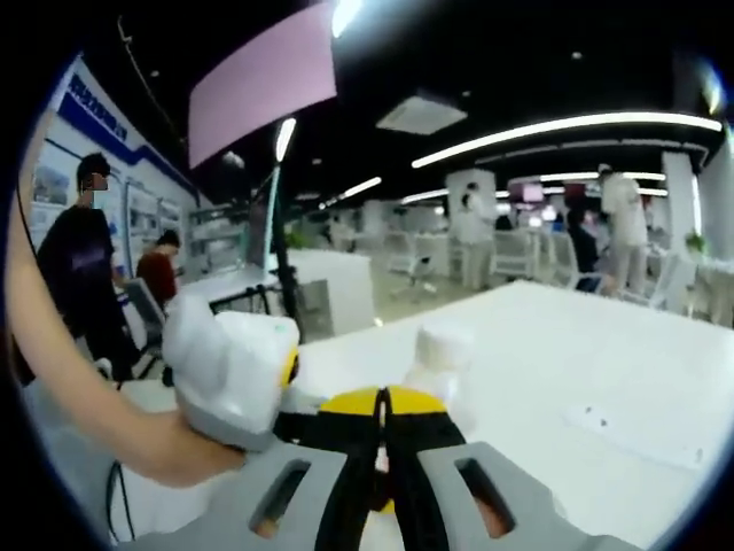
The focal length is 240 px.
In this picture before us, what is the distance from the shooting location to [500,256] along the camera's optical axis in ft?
8.736

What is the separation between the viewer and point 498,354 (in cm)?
39.3

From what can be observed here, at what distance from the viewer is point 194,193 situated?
143.40 inches

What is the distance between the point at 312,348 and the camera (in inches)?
19.17

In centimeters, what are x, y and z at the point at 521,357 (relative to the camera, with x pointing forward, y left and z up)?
(36.5, -25.2, -13.7)

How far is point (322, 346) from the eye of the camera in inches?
19.50

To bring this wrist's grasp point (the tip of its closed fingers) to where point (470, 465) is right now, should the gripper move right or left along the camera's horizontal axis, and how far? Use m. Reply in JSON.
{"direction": "right", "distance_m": 0.017}

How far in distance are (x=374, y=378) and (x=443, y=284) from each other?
3680 mm

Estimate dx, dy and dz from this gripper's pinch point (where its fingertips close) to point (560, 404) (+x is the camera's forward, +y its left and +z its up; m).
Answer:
(0.101, -0.233, -0.112)

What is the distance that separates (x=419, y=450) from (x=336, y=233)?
17.030 ft

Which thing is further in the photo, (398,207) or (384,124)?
(398,207)

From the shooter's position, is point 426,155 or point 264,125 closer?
point 264,125

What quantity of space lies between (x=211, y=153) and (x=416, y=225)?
15.974ft

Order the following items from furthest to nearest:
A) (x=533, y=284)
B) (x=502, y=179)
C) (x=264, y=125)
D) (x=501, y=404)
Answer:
(x=502, y=179) > (x=533, y=284) > (x=264, y=125) > (x=501, y=404)

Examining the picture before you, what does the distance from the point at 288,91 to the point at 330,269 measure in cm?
152.8

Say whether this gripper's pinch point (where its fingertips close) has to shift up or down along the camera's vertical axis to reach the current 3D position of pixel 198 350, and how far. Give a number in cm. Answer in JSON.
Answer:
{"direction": "up", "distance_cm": 2.5}

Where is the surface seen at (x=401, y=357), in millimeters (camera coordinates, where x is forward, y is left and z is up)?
(429, -41, -141)

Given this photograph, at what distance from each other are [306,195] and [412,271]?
321.0 cm

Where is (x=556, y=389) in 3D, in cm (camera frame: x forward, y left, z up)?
(25.8, -25.9, -15.9)

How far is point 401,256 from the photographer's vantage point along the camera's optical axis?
10.727 feet

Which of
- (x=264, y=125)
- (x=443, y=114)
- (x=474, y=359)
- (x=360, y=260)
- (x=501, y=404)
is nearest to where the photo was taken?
(x=501, y=404)

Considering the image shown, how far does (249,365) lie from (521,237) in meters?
2.983

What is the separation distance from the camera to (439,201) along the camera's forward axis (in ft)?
16.231

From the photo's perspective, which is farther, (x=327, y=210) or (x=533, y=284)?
(x=327, y=210)

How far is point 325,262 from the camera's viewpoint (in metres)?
2.029

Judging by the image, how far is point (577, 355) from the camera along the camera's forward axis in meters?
0.320

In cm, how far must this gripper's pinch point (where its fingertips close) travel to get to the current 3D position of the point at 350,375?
28.2
